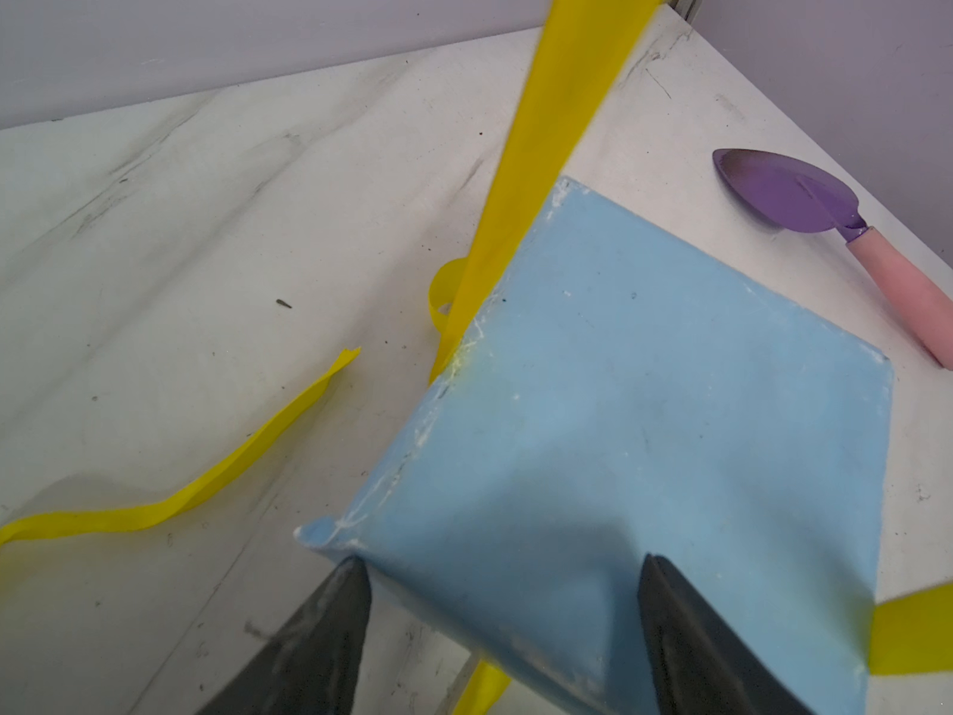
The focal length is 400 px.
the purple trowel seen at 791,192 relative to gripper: right: 19cm; up: 6cm; forward: 23cm
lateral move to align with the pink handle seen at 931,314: right: 27cm
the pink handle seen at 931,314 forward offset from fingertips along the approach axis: 18cm
